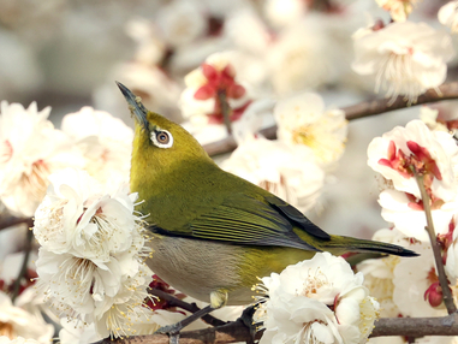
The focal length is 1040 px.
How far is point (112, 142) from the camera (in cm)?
37.1
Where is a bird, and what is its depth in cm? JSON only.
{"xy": [218, 221], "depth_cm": 33.1}
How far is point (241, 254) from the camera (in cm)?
32.5
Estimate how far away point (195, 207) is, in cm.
33.6
